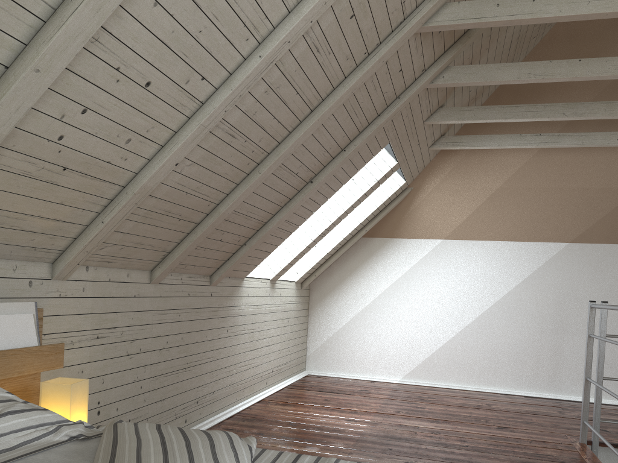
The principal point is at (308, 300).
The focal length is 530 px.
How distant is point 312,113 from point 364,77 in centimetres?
25

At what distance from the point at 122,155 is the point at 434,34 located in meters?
1.55

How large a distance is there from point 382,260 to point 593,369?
1959 millimetres

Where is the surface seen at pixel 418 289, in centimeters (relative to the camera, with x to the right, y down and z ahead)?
(97, -10, 470)

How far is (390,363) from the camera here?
15.7 ft

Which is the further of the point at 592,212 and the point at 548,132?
the point at 592,212

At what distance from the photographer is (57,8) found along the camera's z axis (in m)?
1.06

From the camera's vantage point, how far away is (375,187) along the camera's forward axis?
3.77 meters

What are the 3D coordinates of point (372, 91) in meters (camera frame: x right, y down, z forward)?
(0.28, -0.95, 2.40)

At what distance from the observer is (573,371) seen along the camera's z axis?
14.4ft

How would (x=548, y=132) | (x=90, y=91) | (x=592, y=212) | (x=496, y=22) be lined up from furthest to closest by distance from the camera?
(x=592, y=212) → (x=548, y=132) → (x=496, y=22) → (x=90, y=91)

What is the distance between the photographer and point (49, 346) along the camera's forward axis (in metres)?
1.54

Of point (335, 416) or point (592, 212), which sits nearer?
point (335, 416)

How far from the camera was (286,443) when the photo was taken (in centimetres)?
275

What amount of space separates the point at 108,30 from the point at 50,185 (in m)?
0.48

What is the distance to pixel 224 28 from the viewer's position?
1427mm

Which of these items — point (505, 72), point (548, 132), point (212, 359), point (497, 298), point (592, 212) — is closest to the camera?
point (505, 72)

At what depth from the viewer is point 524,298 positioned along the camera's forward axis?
14.7 feet

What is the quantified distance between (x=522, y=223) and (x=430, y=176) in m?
0.86

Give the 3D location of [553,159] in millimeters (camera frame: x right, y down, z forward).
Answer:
(1842, -1065, 4005)

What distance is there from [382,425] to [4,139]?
255 centimetres

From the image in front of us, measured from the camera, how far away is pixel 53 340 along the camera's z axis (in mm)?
1812

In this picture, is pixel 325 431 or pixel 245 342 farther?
pixel 245 342
